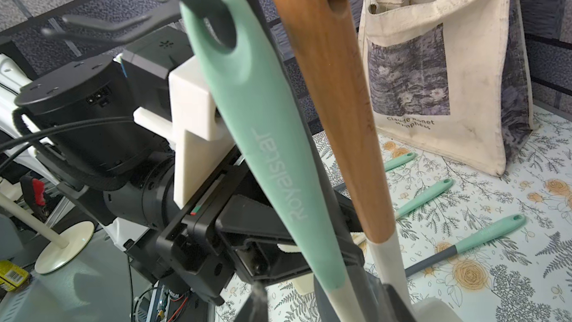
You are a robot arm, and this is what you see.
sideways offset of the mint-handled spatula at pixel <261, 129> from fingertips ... left by 1.7cm
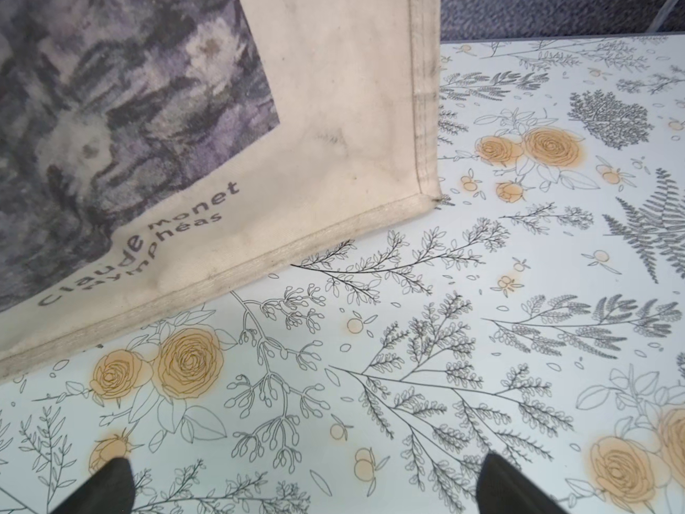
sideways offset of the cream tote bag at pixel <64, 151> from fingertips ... left by 7.7cm
